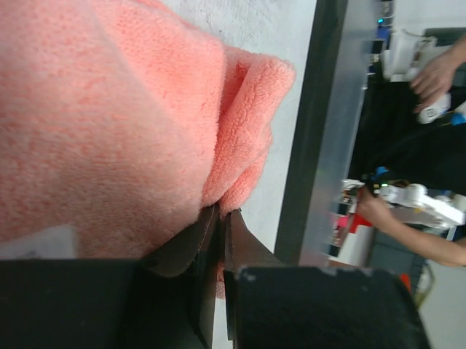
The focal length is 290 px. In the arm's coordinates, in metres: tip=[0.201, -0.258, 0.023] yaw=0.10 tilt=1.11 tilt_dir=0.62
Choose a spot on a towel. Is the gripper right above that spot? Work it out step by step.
Towel: pixel (109, 123)
Going straight down, the gripper lands at: (197, 203)
Offset right in the picture: about -0.058 m
Offset up in the picture: about 0.058 m
Picture right, in the arm's axes = (cos(yaw), sin(yaw)) = (cos(0.10), sin(0.10)) = (0.995, 0.100)
Picture up, in the arm's axes = (-sin(yaw), cos(yaw)) = (-0.100, 0.995)
Move = offset right * picture right + offset up * picture up = -0.058 * (0.995, 0.100) + 0.058 * (-0.100, 0.995) = (-0.064, 0.052) m
Goal = tip + move = (0.201, -0.258) + (-0.064, 0.052) = (0.137, -0.206) m
Distance to move = sqrt((-0.064)^2 + 0.052^2) = 0.082 m
Lined up (within 0.02 m)? 0.082 >= 0.02, so no
